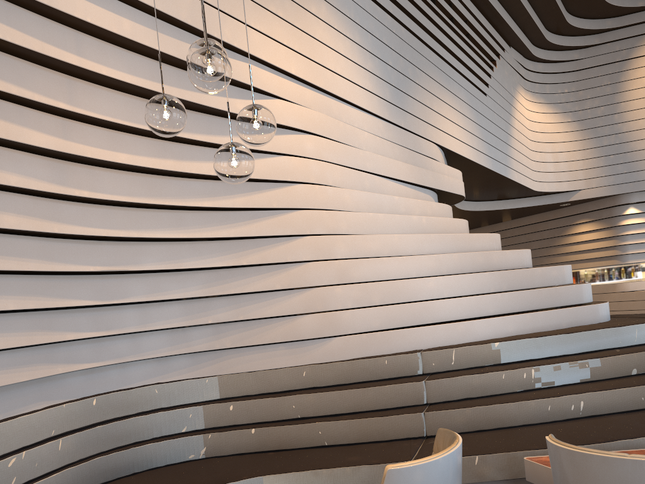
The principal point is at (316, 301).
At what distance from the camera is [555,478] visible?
2036 mm

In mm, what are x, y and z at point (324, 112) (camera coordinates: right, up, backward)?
(64, 1403, -4111)

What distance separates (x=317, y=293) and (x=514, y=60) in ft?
24.6

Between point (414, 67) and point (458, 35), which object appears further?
point (458, 35)

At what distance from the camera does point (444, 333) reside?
4.13 meters

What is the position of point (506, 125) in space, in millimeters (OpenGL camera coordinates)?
(2914, 2694, -8485)

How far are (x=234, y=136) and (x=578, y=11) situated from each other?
866 centimetres

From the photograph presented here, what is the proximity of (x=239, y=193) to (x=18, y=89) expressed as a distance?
4.70ft

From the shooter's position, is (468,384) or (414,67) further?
(414,67)

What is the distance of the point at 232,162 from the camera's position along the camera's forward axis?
2195mm

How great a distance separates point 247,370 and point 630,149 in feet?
30.1

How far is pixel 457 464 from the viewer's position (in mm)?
2048

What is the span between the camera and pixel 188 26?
301 centimetres

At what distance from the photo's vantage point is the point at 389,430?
11.9 ft

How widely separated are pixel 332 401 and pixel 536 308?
203 centimetres

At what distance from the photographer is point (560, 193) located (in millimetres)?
10314

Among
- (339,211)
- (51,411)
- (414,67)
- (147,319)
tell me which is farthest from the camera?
(414,67)

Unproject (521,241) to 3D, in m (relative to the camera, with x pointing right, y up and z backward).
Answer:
(4.60, 1.35, -12.43)

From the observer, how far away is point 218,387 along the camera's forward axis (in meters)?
3.77

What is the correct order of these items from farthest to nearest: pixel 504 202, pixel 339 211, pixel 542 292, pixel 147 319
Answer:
pixel 504 202 → pixel 542 292 → pixel 339 211 → pixel 147 319

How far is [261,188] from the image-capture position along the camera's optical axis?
3645 millimetres

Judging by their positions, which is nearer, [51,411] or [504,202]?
[51,411]

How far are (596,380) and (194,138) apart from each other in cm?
326
